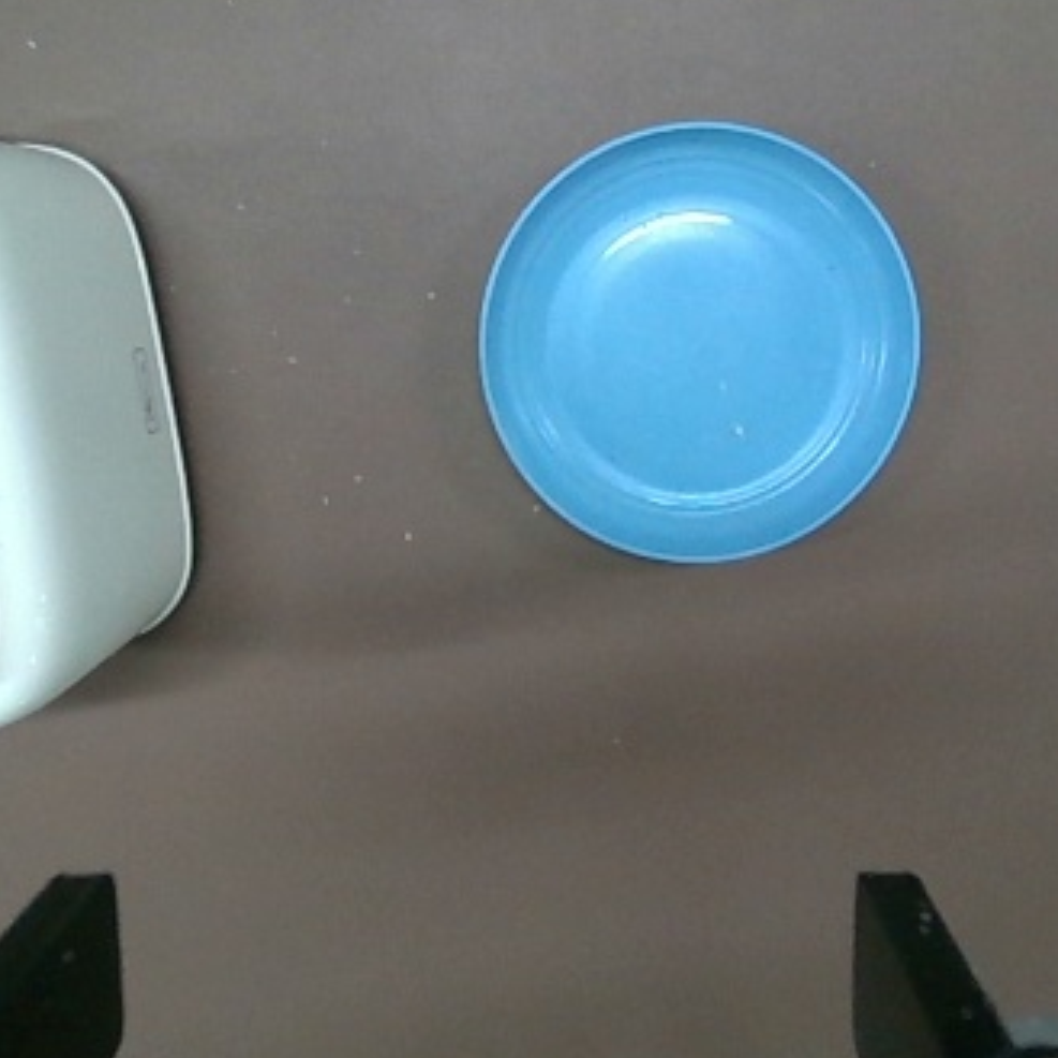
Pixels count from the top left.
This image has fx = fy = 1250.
<question>Does the blue plate at x=699, y=316 need moving right or left to be centred horizontally in the frame?
A. right
B. left</question>
<answer>B. left</answer>
<question>Please say whether the blue plate at x=699, y=316 is narrow enough for gripper fingers that open to 25 cm.
A. Yes
B. No</question>
<answer>A. Yes</answer>
